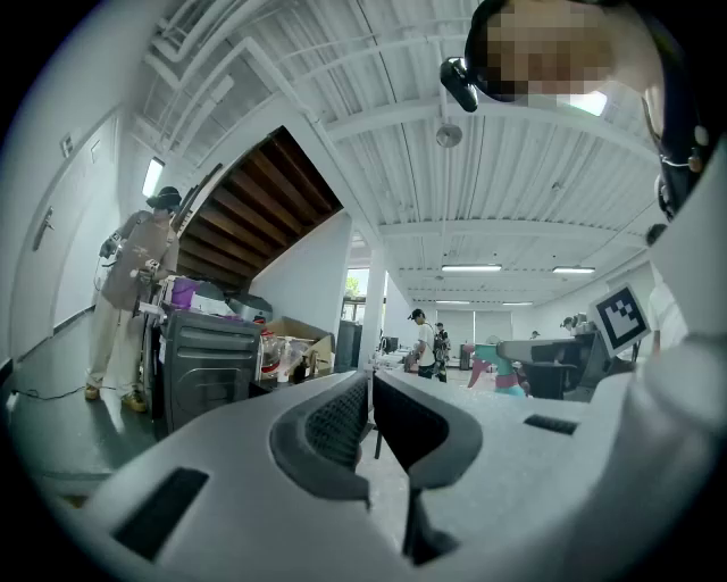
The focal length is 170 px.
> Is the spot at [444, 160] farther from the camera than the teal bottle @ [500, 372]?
yep
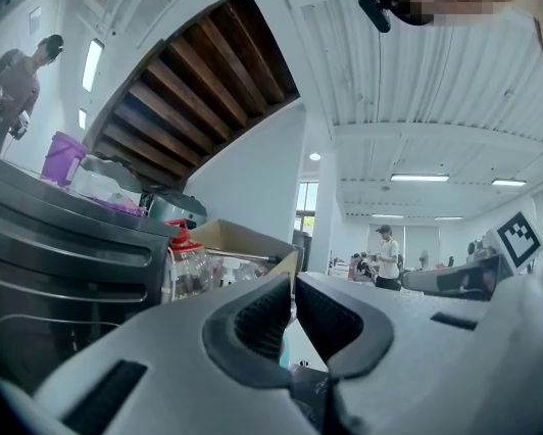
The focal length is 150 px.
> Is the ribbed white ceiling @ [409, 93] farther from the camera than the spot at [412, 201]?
nope
